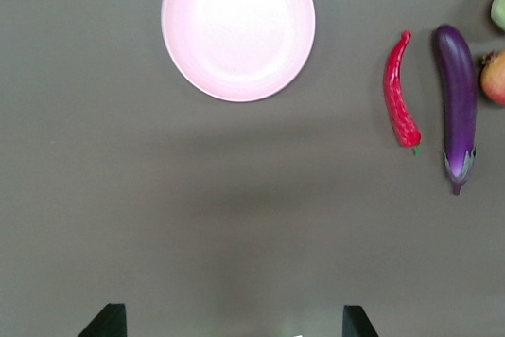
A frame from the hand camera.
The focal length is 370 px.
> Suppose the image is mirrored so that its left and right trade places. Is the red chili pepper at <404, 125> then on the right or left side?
Left.
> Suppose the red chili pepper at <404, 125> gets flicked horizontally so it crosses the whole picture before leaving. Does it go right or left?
Left.
